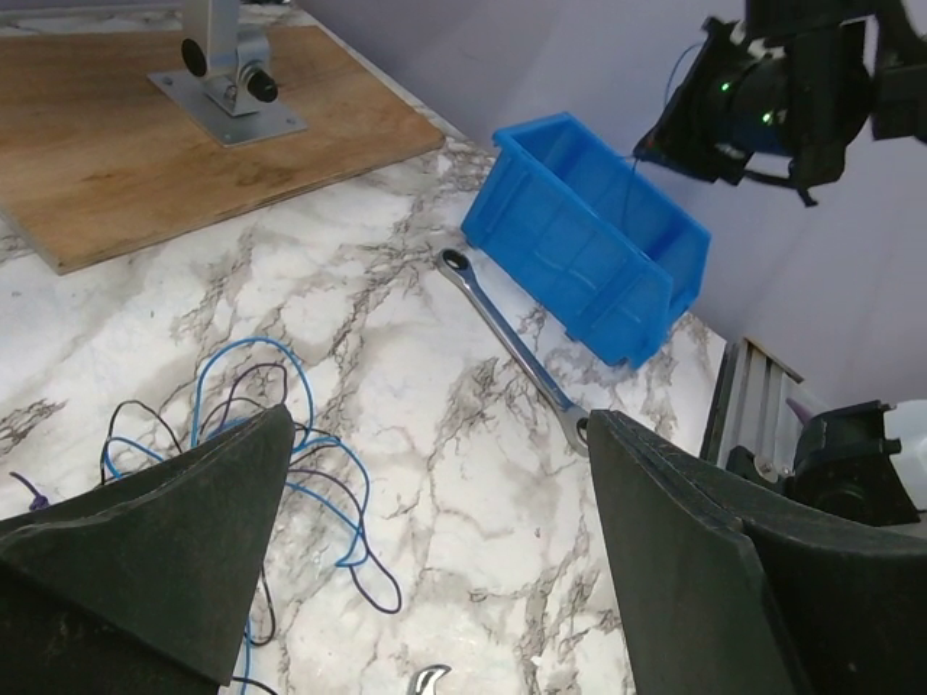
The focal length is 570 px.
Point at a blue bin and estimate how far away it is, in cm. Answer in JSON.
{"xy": [606, 254], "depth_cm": 49.6}
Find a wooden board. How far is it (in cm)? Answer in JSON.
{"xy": [107, 170], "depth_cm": 40.4}
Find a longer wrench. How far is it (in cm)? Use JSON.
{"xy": [455, 267], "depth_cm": 53.6}
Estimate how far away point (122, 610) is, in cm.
7.3
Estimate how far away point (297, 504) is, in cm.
33.3
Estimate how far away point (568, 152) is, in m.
0.61
